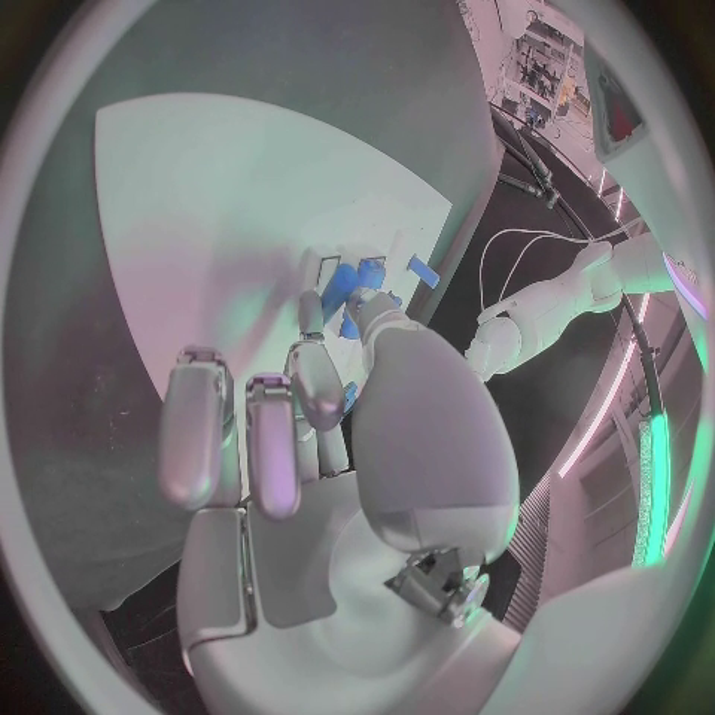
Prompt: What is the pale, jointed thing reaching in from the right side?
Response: A robot arm

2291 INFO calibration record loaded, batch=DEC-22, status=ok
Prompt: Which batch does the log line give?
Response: DEC-22

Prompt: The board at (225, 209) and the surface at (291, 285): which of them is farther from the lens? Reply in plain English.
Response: The surface at (291, 285) is further.

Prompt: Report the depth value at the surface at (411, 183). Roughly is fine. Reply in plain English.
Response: That's 7 in.

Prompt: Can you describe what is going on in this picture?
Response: A robot hand reaches toward a group of small blue objects on a flat, pale board lying on a dark surface. A pale robot arm extends in from the right. The view is round and distorted, with shelves or equipment in the background at the top right.

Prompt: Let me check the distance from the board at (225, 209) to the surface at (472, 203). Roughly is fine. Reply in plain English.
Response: That's roughly 21 in.

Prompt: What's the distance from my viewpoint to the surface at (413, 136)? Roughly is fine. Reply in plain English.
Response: Approximately 5 in.

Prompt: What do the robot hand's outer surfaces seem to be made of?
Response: Smooth hard plastic or metal

